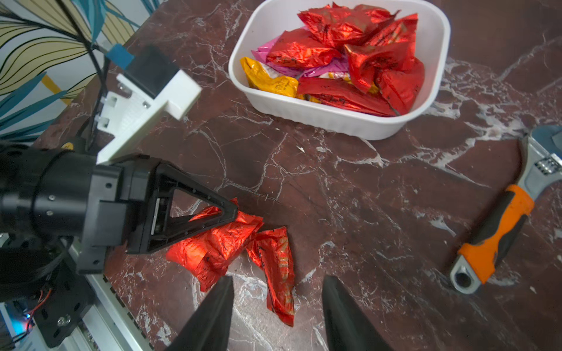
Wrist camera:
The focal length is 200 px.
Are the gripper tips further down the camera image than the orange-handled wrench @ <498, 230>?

Yes.

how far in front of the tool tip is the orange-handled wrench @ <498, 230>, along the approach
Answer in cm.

9.0 cm or so.

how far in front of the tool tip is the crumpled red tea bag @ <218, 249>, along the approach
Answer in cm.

7.6 cm or so.

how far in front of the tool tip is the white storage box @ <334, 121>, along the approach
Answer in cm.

17.7 cm or so.

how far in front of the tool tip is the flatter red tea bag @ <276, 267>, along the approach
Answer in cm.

8.7 cm or so.

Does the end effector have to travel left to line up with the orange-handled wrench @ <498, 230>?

No.

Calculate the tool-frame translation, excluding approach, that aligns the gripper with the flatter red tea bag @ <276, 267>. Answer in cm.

To center the flatter red tea bag @ <276, 267> on the tool axis, the gripper moves 0.1 cm left and 9.4 cm down.

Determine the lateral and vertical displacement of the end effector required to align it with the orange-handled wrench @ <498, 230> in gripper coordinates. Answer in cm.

It's 21.9 cm right and 4.7 cm down in the gripper's frame.

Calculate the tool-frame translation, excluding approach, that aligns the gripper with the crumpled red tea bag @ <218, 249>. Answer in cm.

The in-plane displacement from the gripper axis to the crumpled red tea bag @ <218, 249> amounts to 5.6 cm left and 5.8 cm down.

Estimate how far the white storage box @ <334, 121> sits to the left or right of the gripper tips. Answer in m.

Looks like 0.068 m right.

